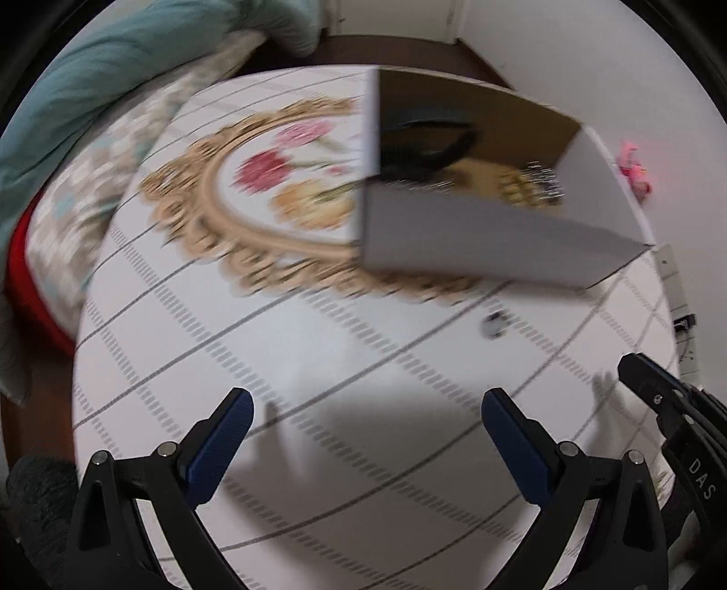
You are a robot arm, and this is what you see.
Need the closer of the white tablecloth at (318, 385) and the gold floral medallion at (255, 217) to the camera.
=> the white tablecloth
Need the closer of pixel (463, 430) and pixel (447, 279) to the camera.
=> pixel (463, 430)
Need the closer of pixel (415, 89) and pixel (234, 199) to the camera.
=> pixel (415, 89)
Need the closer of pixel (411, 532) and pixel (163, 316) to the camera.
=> pixel (411, 532)
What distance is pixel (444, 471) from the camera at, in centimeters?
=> 12.7 cm
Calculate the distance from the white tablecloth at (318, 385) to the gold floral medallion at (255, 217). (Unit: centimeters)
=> 11.8 cm
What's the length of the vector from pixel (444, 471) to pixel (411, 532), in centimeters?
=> 4.1 cm
